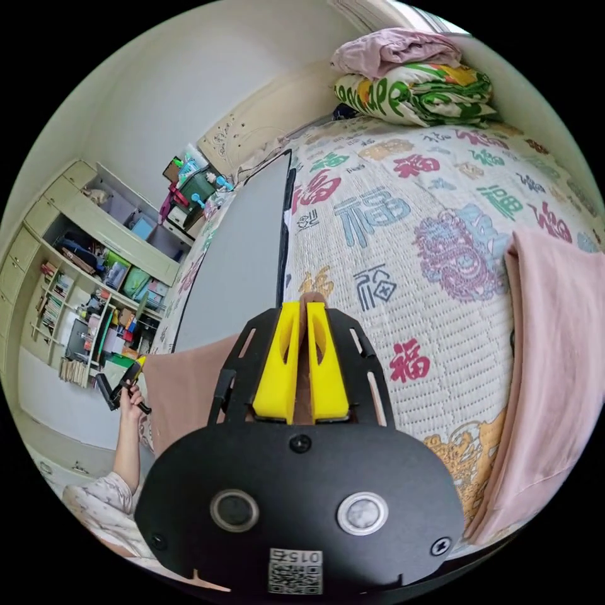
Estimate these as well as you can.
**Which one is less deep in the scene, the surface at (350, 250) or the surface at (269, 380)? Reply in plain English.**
Of the surface at (350, 250) and the surface at (269, 380), the lower depth value goes to the surface at (269, 380).

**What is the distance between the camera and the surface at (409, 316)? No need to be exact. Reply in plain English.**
Measured from the camera, the surface at (409, 316) is 214 millimetres away.

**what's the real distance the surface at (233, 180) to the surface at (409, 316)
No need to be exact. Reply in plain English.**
Measured in 3D, the distance from the surface at (233, 180) to the surface at (409, 316) is 1796 millimetres.

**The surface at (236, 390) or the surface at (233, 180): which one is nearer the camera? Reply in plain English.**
Of the surface at (236, 390) and the surface at (233, 180), the shallower in depth is the surface at (236, 390).

